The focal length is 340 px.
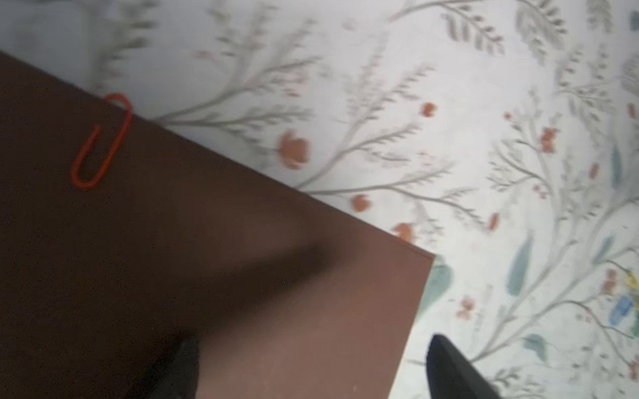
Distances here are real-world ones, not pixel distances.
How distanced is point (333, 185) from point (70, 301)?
79 millimetres

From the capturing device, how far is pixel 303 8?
102 millimetres

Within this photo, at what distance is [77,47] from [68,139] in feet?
0.07

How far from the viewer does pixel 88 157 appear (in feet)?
0.27

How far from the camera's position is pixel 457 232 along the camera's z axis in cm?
14.9

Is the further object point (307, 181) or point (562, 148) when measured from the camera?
point (562, 148)

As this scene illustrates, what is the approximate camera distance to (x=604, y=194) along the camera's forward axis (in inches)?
7.98

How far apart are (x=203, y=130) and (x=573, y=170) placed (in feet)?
0.62

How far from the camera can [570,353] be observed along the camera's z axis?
0.676ft

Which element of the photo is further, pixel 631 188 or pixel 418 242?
pixel 631 188

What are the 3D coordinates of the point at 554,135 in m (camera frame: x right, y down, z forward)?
(0.117, -0.031, 0.173)

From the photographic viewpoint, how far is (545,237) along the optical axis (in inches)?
7.11

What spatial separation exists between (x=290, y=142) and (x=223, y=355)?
63mm

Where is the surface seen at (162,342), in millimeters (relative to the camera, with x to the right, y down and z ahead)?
(-44, 36, 98)

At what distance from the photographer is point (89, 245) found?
8.5 cm

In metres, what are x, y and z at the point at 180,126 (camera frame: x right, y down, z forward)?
(-0.038, -0.019, 0.091)

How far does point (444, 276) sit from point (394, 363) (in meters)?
0.04

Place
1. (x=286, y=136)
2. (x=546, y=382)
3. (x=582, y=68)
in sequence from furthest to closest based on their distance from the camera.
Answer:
(x=546, y=382) → (x=582, y=68) → (x=286, y=136)

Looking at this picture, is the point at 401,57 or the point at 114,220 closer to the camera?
the point at 114,220

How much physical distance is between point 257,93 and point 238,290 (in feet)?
0.18

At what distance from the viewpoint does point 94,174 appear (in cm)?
8.3

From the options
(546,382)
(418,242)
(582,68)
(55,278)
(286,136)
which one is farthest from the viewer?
(546,382)

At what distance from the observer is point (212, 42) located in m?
0.09
